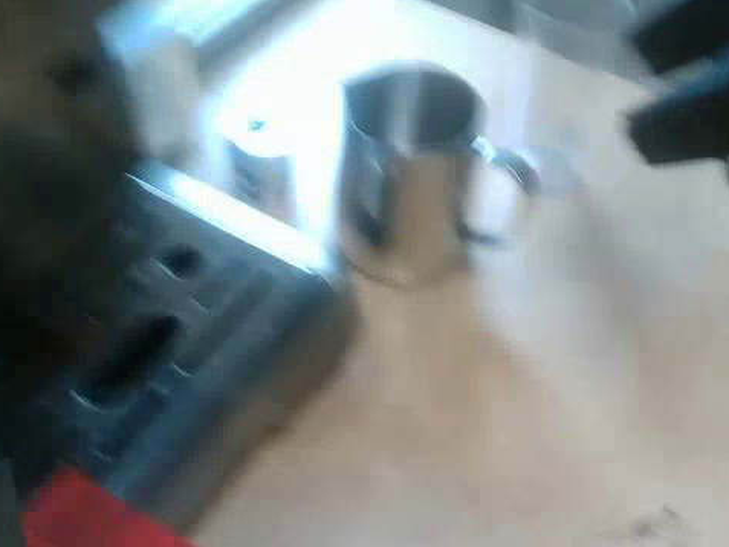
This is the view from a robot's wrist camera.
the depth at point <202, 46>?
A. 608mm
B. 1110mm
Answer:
A. 608mm
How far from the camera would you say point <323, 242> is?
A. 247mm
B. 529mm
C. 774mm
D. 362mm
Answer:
B. 529mm
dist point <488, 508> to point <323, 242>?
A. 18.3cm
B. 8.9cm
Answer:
A. 18.3cm
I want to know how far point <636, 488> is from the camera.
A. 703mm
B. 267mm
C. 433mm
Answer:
C. 433mm
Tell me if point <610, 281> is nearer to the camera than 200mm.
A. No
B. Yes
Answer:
A. No
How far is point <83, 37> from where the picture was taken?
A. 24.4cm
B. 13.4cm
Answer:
A. 24.4cm
